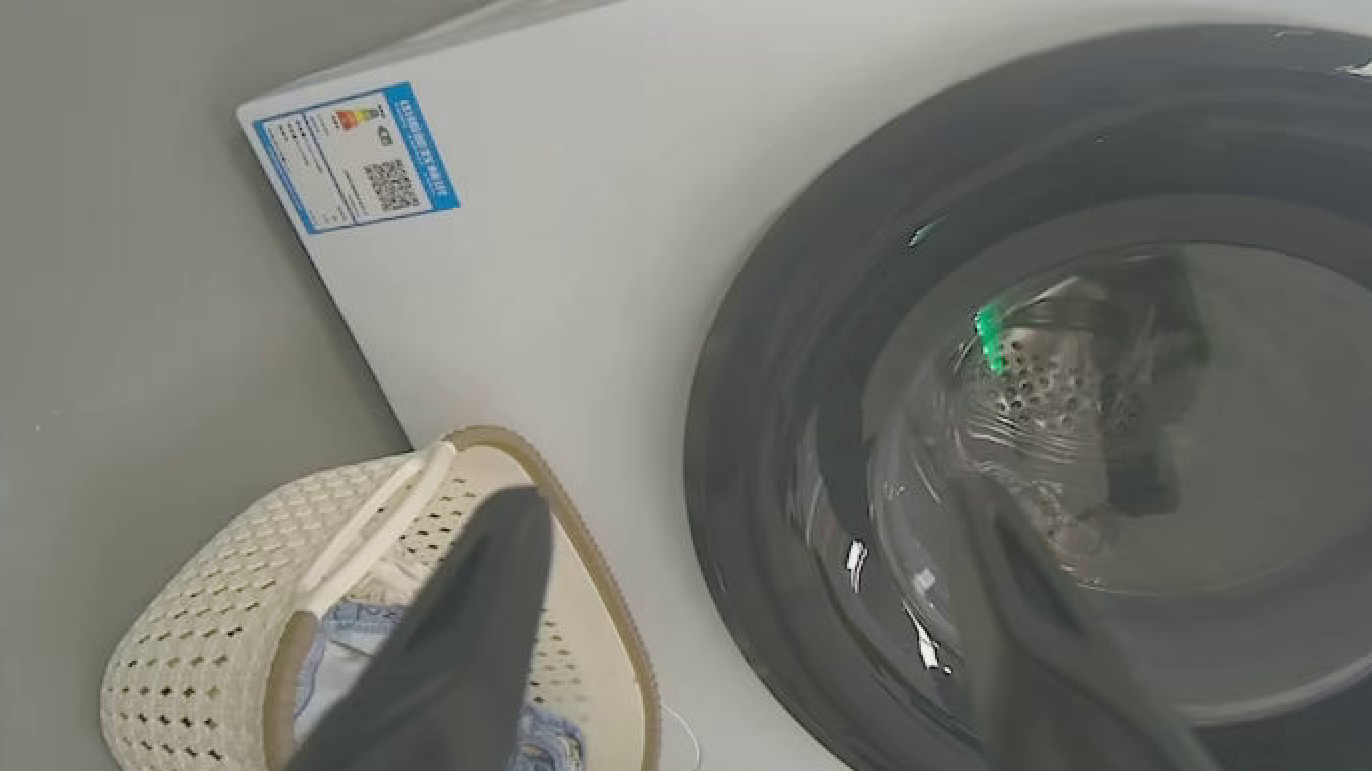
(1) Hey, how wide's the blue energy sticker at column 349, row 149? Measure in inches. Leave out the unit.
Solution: 2.5
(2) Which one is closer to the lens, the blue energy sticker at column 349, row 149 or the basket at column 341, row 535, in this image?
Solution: basket
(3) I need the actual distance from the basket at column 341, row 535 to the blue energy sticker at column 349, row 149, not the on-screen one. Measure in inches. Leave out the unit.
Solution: 7.9
